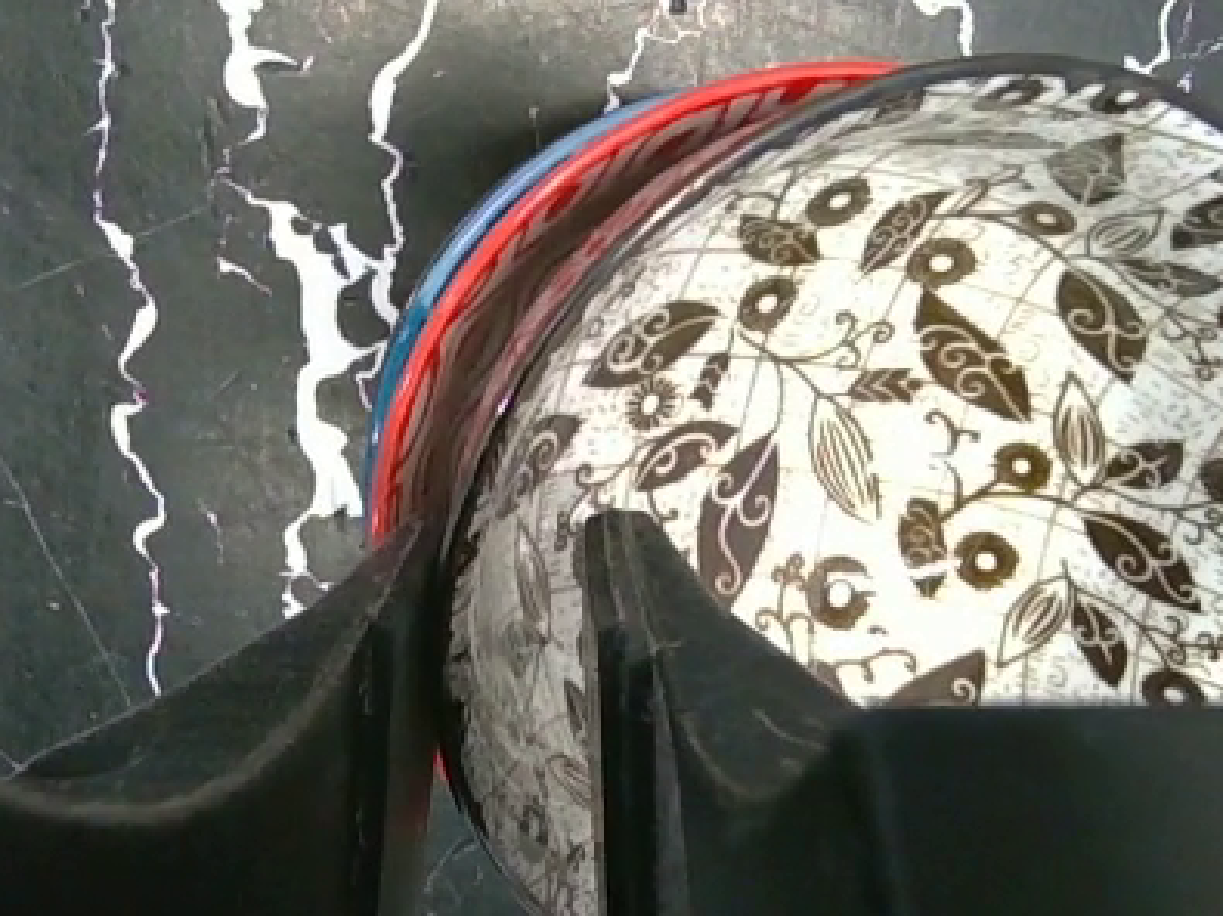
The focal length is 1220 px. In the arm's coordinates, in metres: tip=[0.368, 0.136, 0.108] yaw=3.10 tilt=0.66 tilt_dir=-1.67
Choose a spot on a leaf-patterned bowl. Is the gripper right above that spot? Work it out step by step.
Leaf-patterned bowl: at (976, 375)
Where the gripper would land: (509, 376)
Error right in the image ≈ 0.069 m
Error up in the image ≈ 0.013 m
Image right, in the arm's axes = (cos(yaw), sin(yaw)) = (cos(3.10), sin(3.10)) = (-0.999, 0.042)
Image up, in the arm's axes = (-sin(yaw), cos(yaw)) = (-0.042, -0.999)
Move = error right × image right + error up × image up = 0.069 × (-0.999, 0.042) + 0.013 × (-0.042, -0.999) = (-0.069, -0.010) m
Target = tip + move = (0.368, 0.136) + (-0.069, -0.010) = (0.299, 0.126) m
Length of the move = √((-0.069)² + (-0.010)²) = 0.070 m
Lined up (within 0.02 m)? 0.070 ≥ 0.02, so no
